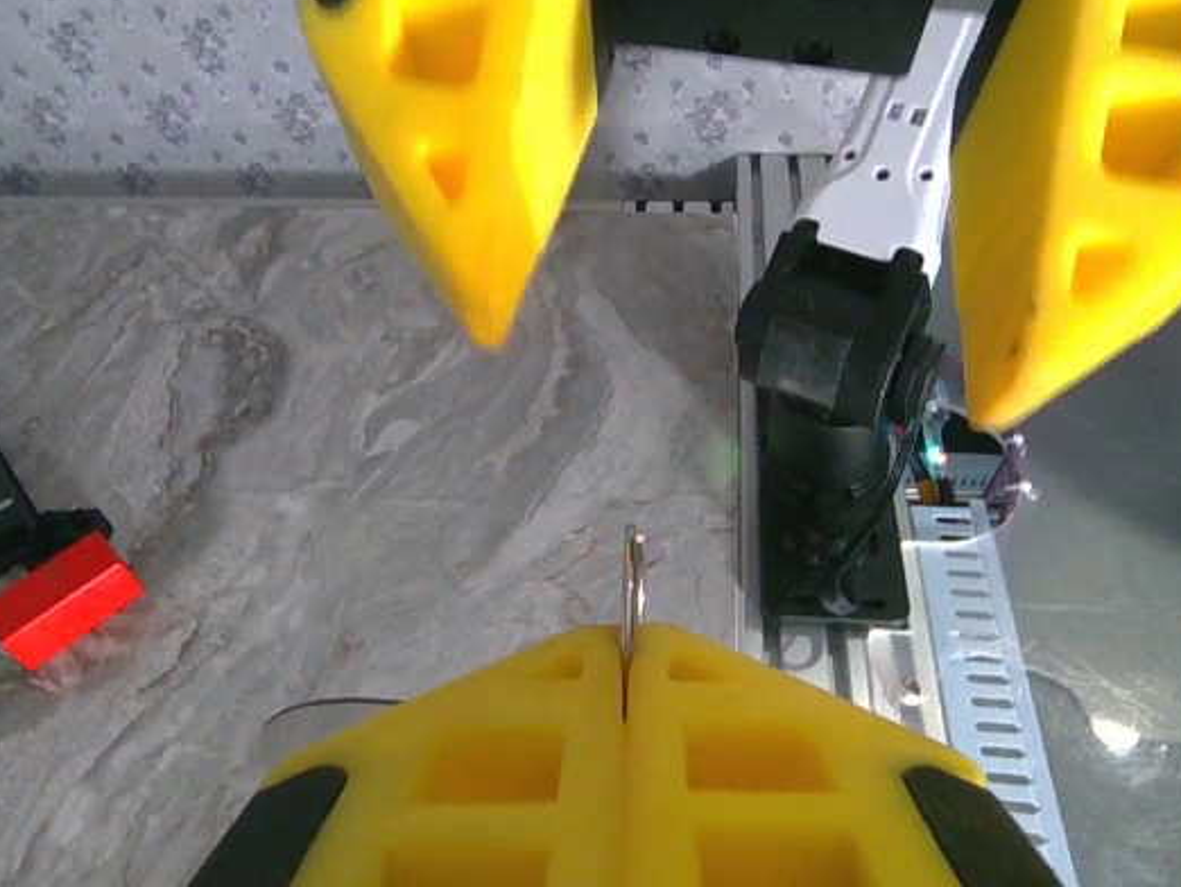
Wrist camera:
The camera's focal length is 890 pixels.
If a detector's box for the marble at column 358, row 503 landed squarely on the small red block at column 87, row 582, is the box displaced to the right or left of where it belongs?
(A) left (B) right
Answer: A
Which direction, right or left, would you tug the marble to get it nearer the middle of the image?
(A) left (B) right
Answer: B
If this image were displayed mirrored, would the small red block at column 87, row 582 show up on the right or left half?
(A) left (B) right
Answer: B
